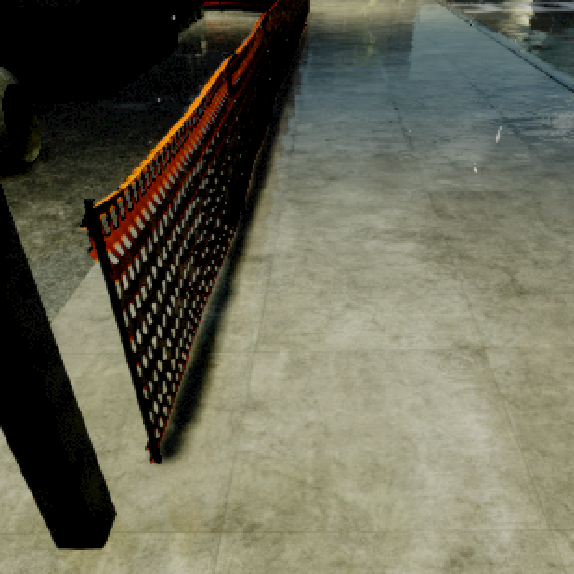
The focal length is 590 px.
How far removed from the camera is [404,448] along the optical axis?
2.50m

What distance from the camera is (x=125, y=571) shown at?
203cm

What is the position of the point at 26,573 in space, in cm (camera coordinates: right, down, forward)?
(-94, 104, 205)

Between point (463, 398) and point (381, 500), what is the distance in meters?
0.79

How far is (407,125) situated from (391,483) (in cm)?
584

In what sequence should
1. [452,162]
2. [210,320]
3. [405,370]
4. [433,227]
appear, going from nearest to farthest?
[405,370] → [210,320] → [433,227] → [452,162]

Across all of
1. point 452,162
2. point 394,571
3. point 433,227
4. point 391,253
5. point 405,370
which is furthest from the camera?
point 452,162

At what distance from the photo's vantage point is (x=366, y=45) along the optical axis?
13161mm

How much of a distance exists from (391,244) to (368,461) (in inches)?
90.0

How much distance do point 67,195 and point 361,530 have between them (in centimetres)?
500

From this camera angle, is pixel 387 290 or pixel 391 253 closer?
pixel 387 290

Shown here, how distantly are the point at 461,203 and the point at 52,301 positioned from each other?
3284 mm

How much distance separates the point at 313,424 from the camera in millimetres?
2689

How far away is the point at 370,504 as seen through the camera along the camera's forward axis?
2.23m

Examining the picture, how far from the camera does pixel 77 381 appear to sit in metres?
3.11

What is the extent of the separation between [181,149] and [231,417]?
4.54ft

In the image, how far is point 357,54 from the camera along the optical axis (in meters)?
12.2

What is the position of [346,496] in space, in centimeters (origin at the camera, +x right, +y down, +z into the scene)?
(24, 85, 227)

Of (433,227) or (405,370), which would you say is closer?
(405,370)

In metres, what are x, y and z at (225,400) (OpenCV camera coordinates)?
(-0.30, 0.57, 2.89)

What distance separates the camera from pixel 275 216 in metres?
5.04

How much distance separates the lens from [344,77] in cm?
1024
